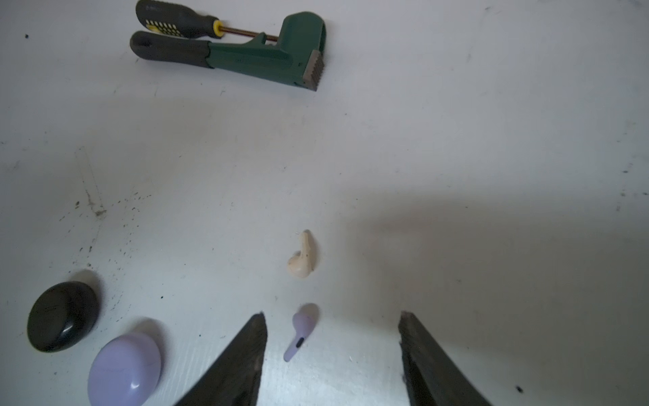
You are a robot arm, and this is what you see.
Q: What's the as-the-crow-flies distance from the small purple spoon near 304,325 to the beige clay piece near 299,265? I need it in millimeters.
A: About 39 mm.
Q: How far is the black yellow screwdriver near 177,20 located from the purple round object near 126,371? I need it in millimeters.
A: About 297 mm.
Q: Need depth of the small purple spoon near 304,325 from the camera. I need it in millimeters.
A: About 165 mm.
